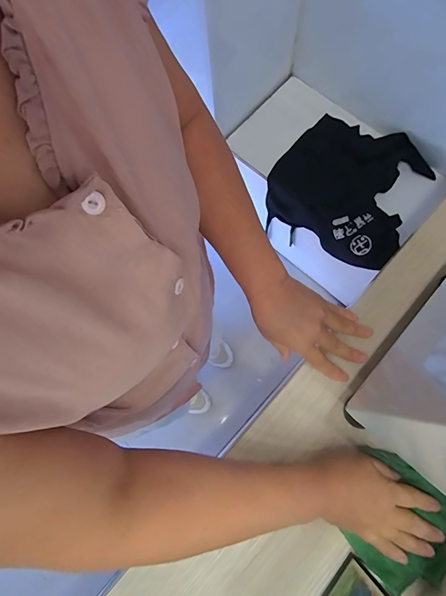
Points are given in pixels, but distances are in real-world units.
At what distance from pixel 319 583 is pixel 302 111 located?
1105 millimetres

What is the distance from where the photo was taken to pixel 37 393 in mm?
201

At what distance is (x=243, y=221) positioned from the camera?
39.5cm

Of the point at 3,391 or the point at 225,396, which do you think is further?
the point at 225,396

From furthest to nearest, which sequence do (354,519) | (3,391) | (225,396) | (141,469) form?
(225,396) > (354,519) > (141,469) > (3,391)

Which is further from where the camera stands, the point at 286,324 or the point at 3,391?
the point at 286,324

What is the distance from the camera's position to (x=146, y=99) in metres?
0.242

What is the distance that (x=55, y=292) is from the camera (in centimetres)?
19.3

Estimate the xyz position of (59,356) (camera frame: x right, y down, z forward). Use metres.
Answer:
(-0.091, 0.033, 0.205)

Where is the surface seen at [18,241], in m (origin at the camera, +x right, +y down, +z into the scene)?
(-0.100, -0.028, 0.183)

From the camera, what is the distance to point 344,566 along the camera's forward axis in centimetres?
39.3

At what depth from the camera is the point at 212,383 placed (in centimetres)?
129.8

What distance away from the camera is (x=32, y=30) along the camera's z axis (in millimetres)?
177

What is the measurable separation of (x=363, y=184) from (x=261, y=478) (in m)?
0.889

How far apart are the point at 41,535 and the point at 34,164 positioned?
0.213 meters

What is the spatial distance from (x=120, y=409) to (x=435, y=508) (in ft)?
1.195

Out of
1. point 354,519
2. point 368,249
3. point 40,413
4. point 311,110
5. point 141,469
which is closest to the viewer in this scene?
point 40,413

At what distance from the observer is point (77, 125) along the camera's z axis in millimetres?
199

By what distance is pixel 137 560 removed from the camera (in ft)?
0.848

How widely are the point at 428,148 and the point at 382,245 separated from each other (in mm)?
281

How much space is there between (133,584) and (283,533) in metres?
0.183

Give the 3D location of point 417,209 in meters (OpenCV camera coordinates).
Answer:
(0.516, -0.232, 0.950)

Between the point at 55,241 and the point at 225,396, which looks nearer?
the point at 55,241
